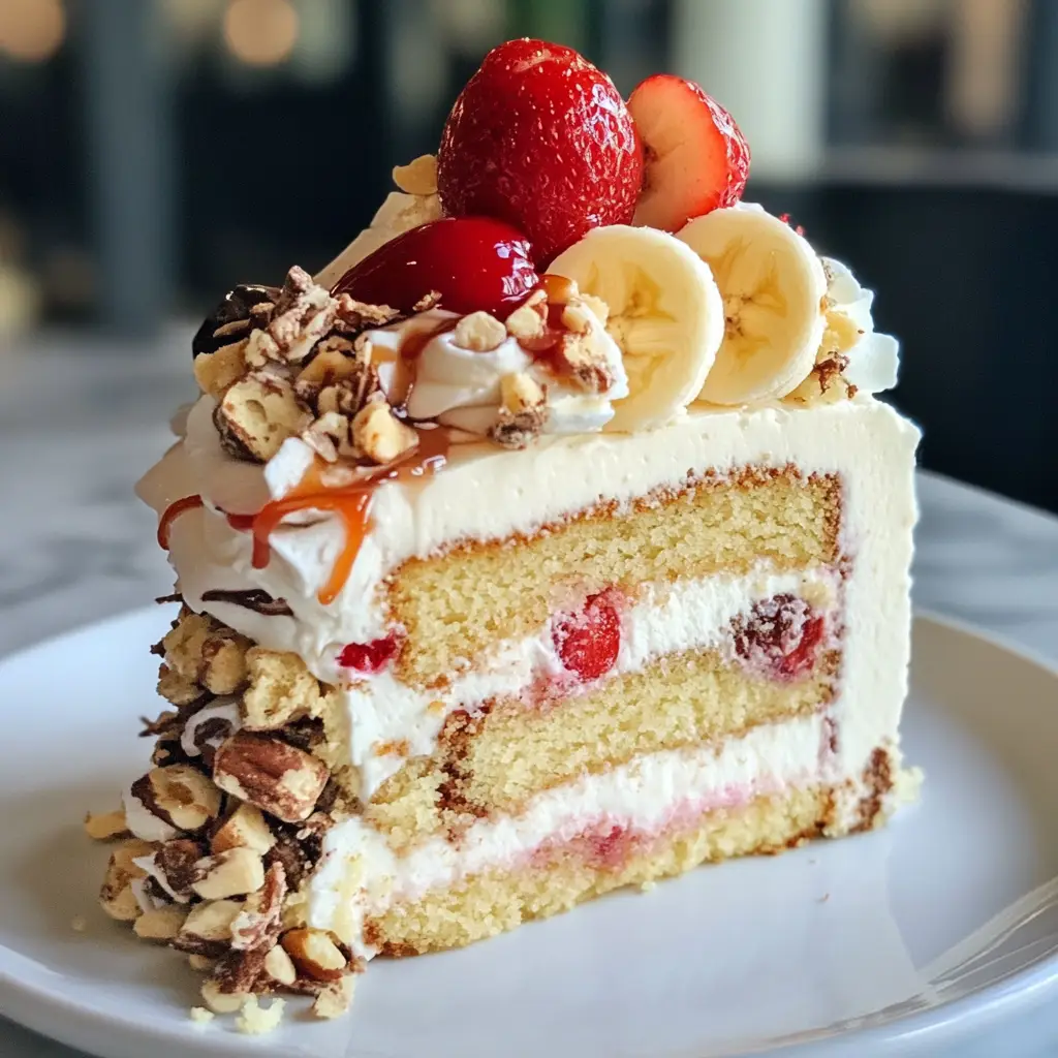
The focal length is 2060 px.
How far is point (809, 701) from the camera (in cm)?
34.7
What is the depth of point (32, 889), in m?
0.312
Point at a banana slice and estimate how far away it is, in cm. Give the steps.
Position in the image: (650, 315)
Edge pixels: (620, 224), (679, 410)
Apparent size = sqrt((679 - 620)**2 + (410 - 224)**2) = 195 px
Physical size ~ 2.9 cm
Distance from the camera = focal length * physical size / apparent size = 2060 * 2.9 / 195 = 30.6 cm
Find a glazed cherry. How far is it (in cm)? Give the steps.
Position in the image: (447, 268)
Edge pixels: (342, 276), (530, 261)
Apparent size = sqrt((530 - 342)**2 + (276 - 261)**2) = 189 px
Physical size ~ 2.8 cm
Distance from the camera = focal length * physical size / apparent size = 2060 * 2.8 / 189 = 30.5 cm
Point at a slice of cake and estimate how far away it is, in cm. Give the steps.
Position in the image: (519, 553)
Edge pixels: (237, 1004), (748, 152)
Apparent size = sqrt((748 - 237)**2 + (1004 - 152)**2) = 993 px
Physical size ~ 15.0 cm
Distance from the camera = focal length * physical size / apparent size = 2060 * 15.0 / 993 = 31.1 cm
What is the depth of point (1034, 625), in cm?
43.4
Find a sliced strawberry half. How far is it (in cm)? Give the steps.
Position in the image: (686, 151)
Edge pixels: (673, 75), (696, 215)
Apparent size = sqrt((696 - 673)**2 + (215 - 75)**2) = 142 px
Physical size ~ 2.3 cm
Distance from the camera = focal length * physical size / apparent size = 2060 * 2.3 / 142 = 33.4 cm
